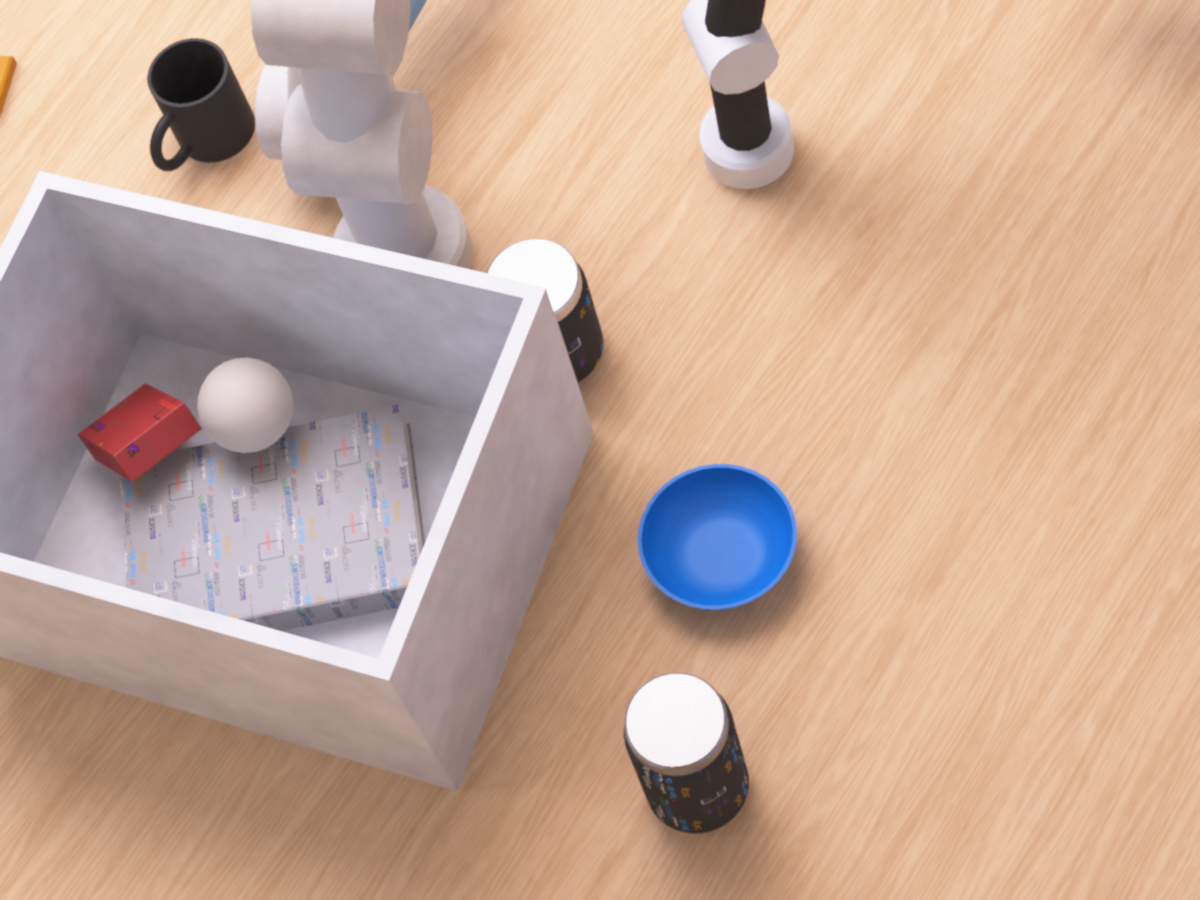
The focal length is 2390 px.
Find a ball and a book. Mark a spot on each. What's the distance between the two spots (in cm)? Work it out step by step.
Ball: at (245, 405), depth ≈ 177.3 cm
Book: at (281, 524), depth ≈ 179.6 cm
Offset in the image plane ≈ 9.2 cm
Depth offset = 179.6 - 177.3 = 2.3 cm
Distance = sqrt(offset in the image plane^2 + depth offset^2) = sqrt(9.2^2 + 2.3^2) = 9.5 cm
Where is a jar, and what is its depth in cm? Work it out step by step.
Position in the image: (686, 753)
Edge pixels: (636, 773), (736, 733)
Span in the image = sqrt((736 - 636)^2 + (773 - 733)^2) = 108 px
Real span ≈ 7.2 cm
Depth = focal length * real span / span in the image = 2390 * 7.2 / 108 = 159.3 cm
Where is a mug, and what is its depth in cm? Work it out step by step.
Position in the image: (192, 119)
Edge pixels: (183, 39), (207, 162)
Span in the image = sqrt((207 - 183)^2 + (162 - 39)^2) = 125 px
Real span ≈ 10.3 cm
Depth = focal length * real span / span in the image = 2390 * 10.3 / 125 = 196.9 cm
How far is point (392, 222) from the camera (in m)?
1.825
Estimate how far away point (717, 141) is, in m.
1.895
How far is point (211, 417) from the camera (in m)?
1.781
